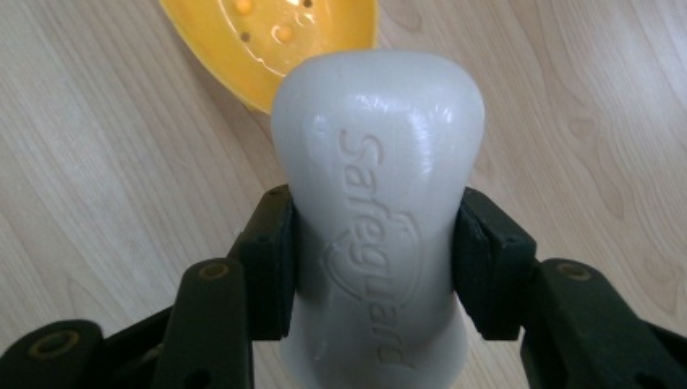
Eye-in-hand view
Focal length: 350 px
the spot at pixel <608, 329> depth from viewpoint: 2.1 inches.
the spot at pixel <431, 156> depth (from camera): 2.8 inches.
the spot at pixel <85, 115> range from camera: 7.0 inches.
